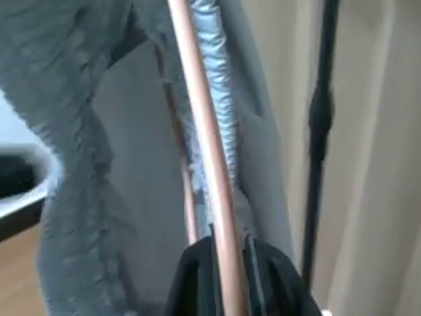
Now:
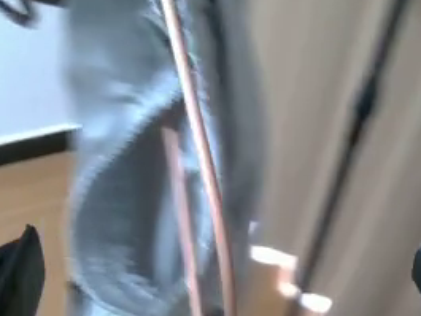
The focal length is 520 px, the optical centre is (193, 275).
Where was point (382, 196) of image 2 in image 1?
[358, 200]
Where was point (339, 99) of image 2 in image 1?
[290, 116]
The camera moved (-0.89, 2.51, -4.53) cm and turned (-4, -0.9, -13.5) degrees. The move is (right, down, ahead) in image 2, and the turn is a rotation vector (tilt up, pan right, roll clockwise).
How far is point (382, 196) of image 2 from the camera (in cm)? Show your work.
Same point in image 1: (358, 200)
Lens distortion: small
Corrected for the turn = (358, 200) rotated by (4, 0.9, 13.5) degrees = (386, 205)
Disparity in y = 205 - 196 = 9 px, too small to triangulate
Depth ≈ 101.0 cm
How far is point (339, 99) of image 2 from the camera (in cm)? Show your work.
Same point in image 1: (290, 116)
Lens distortion: small
Corrected for the turn = (290, 116) rotated by (4, 0.9, 13.5) degrees = (340, 104)
Disparity in y = 104 - 99 = 5 px, too small to triangulate
Depth ≈ 97.2 cm
